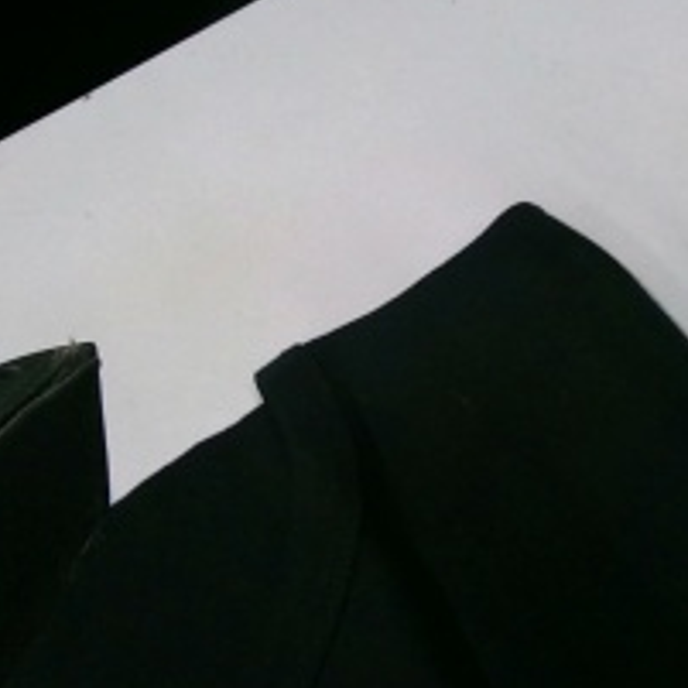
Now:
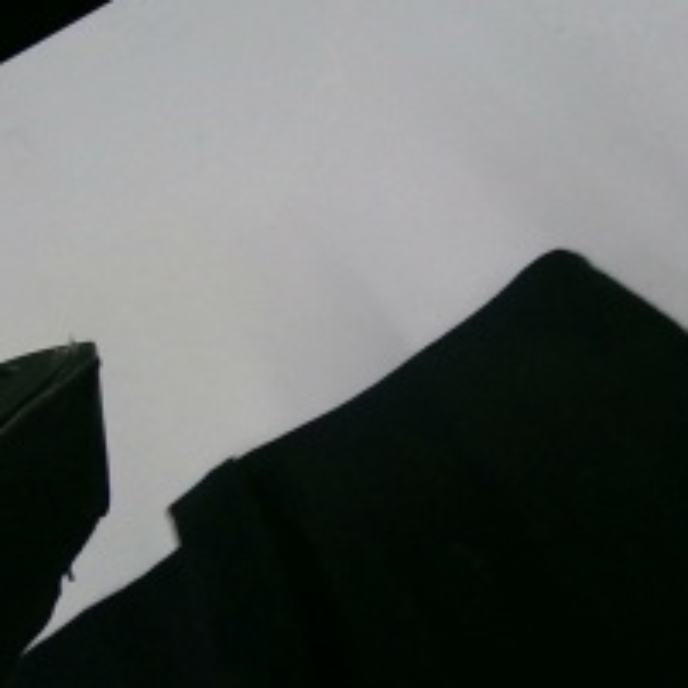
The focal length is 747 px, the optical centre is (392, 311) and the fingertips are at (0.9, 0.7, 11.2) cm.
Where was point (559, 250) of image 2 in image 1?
[524, 202]
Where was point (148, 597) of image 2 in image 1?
[240, 443]
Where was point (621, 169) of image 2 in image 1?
[572, 153]
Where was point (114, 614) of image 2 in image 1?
[212, 454]
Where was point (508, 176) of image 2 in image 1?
[491, 158]
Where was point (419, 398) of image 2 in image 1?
[429, 303]
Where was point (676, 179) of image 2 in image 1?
[611, 160]
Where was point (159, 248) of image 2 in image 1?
[236, 214]
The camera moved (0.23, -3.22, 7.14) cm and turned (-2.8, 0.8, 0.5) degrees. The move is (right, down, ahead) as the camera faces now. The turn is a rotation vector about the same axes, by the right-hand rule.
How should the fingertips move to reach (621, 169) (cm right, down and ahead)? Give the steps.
In image 1: (572, 153)
Lens distortion: small
With the camera's turn undone = (572, 153) rotated by (2.8, -0.8, -0.5) degrees = (561, 113)
Shift in x = 561 - 621 = -60 px
Pixels from centre = 561 - 392 = 169 px
Depth = (focal length · move right - pixels from centre · move ahead) / shift = (747 · 0.23 - 169 · 7.14) / (-60) = (171.81 - 1206.66) / (-60) = -1034.85 / (-60) = 17.2 cm
Right of the camera = (x - centre x) · depth / focal length = (621 - 392) · 17.2 / 747 = 5.3 cm
Down from the camera = (y - centre y) · depth / focal length = (169 - 311) · 17.2 / 747 = -3.3 cm
From the fingertips = (right, down, depth) - fingertips = (5.3, -3.3, 17.2) - (0.9, 0.7, 11.2) = (4.4, -4.0, 6.0) cm
Between the fingers? no
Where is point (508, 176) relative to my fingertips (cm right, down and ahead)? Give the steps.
In image 1: (491, 158)
Lens distortion: small
With the camera's turn undone = (491, 158) rotated by (2.8, -0.8, -0.5) degrees = (480, 119)
Shift in y = 119 - 176 = -57 px
Pixels from centre = 119 - 311 = -192 px
Depth = (focal length · move down - pixels from centre · move ahead) / shift = (747 · (-3.22) - (-192) · 7.14) / (-57) = (-2405.34 - (-1370.88)) / (-57) = -1034.46 / (-57) = 18.1 cm
Right of the camera = (x - centre x) · depth / focal length = (508 - 392) · 18.1 / 747 = 2.8 cm
Down from the camera = (y - centre y) · depth / focal length = (176 - 311) · 18.1 / 747 = -3.3 cm
From the fingertips = (right, down, depth) - fingertips = (2.8, -3.3, 18.1) - (0.9, 0.7, 11.2) = (1.9, -4.0, 6.9) cm
Between the fingers? no
